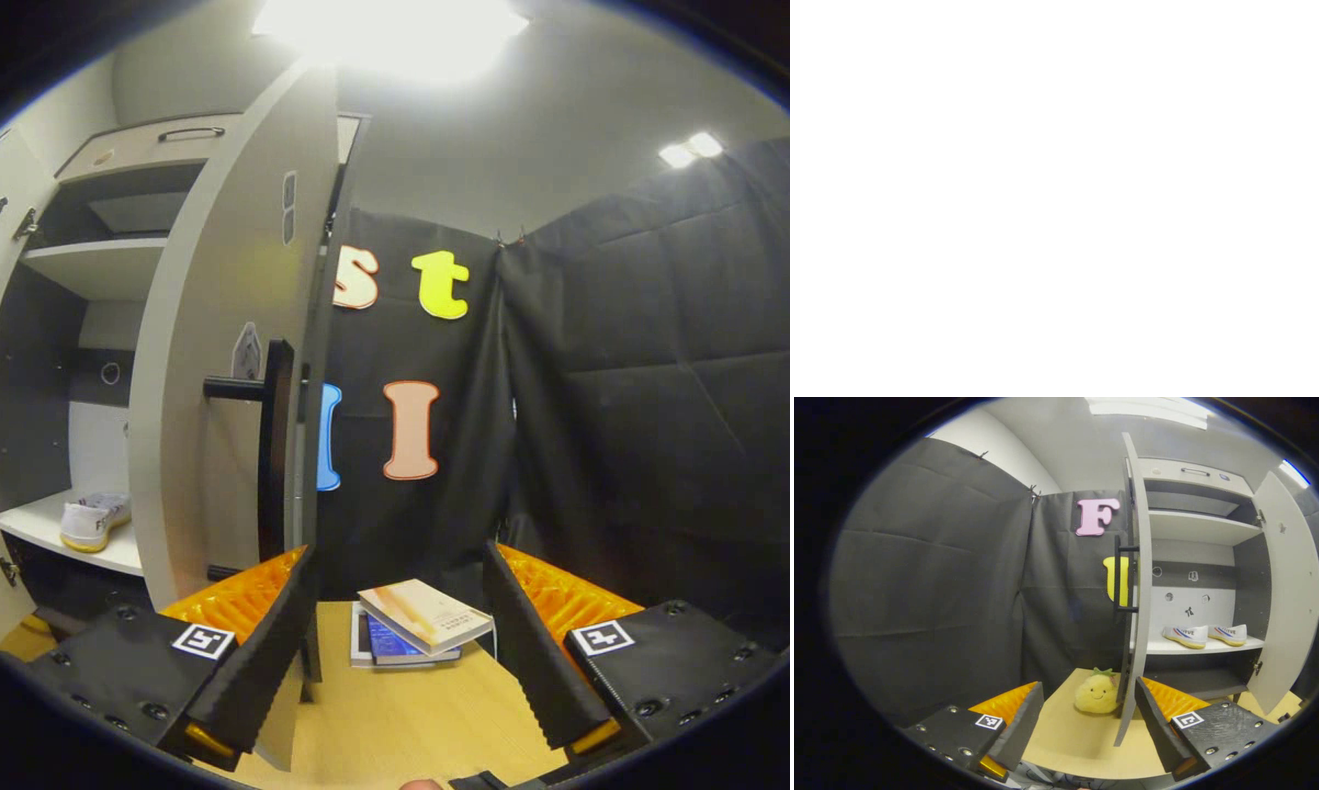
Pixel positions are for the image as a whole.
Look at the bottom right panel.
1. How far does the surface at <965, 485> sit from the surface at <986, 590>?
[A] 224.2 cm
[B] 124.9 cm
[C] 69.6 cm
C
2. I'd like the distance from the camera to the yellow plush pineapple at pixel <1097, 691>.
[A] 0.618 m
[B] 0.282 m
A
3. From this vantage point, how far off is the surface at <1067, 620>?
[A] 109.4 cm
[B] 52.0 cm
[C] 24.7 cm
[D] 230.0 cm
A
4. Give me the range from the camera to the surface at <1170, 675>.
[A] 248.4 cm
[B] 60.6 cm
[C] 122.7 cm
B
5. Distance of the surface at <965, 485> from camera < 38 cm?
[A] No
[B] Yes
A
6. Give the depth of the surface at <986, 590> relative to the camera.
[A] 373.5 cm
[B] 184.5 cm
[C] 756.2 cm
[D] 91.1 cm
D
